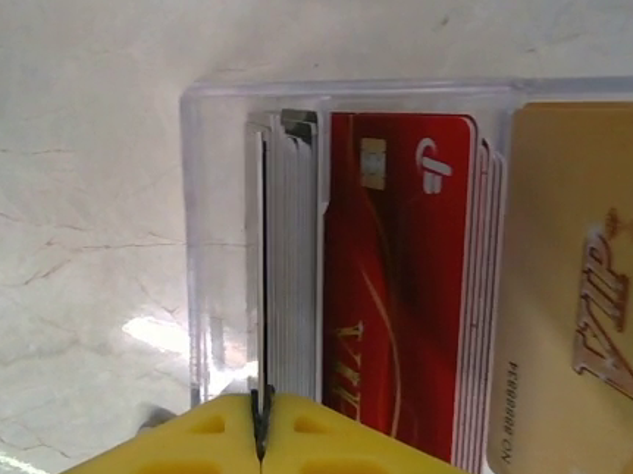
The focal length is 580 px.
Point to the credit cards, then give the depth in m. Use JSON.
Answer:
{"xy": [442, 282], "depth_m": 0.114}

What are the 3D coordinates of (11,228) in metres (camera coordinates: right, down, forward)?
(-0.108, -0.003, 0.193)

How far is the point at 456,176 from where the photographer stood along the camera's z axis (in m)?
0.11

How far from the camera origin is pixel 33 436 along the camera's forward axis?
0.693 ft

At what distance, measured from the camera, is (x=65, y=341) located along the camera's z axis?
19.9cm

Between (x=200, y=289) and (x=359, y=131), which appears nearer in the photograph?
(x=359, y=131)

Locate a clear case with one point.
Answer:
(206, 222)

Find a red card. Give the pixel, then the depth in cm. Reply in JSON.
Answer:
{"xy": [392, 297], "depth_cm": 12.7}

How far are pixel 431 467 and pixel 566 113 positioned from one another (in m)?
0.07

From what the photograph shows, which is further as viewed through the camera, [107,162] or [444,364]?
[107,162]

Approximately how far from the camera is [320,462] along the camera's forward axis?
7.1cm

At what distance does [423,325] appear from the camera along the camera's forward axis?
120 mm

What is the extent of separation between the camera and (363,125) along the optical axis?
12.8 centimetres

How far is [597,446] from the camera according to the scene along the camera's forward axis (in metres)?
0.12

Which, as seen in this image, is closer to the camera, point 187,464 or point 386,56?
point 187,464

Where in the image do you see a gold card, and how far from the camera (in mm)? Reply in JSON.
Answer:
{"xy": [613, 297], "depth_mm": 110}

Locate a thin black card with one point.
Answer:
(263, 267)

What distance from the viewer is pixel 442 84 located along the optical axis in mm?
159

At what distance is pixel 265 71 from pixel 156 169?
47mm

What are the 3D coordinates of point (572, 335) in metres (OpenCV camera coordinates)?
(0.049, 0.019, 0.119)

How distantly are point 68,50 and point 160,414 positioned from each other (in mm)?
126

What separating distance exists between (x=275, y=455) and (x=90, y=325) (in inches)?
5.71
